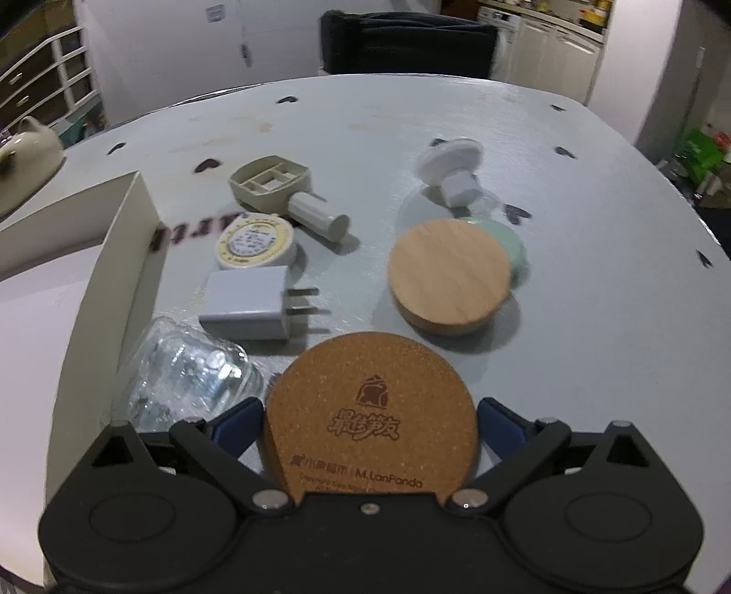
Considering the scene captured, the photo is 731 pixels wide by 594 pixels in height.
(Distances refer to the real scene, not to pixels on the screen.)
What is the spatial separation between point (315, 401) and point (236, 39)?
1129 mm

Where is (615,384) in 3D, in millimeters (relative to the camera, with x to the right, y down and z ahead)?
(144, 40, 163)

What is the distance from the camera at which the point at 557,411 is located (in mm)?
155

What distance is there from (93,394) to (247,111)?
376mm

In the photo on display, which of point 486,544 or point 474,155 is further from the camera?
point 474,155

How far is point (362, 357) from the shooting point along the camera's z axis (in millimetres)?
129

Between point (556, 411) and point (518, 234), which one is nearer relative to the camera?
point (556, 411)

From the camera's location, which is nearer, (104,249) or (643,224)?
(104,249)

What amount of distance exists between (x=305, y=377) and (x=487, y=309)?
3.75 inches

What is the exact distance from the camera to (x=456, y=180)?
0.221 metres

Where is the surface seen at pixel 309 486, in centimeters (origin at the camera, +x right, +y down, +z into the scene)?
(-2.1, 5.6, 10.2)

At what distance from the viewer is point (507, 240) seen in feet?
0.672

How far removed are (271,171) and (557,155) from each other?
11.96 inches

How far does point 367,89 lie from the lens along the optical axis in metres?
0.390

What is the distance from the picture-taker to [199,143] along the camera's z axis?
12.16 inches

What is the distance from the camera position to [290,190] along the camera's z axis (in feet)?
0.709

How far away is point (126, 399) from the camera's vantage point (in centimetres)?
14.9
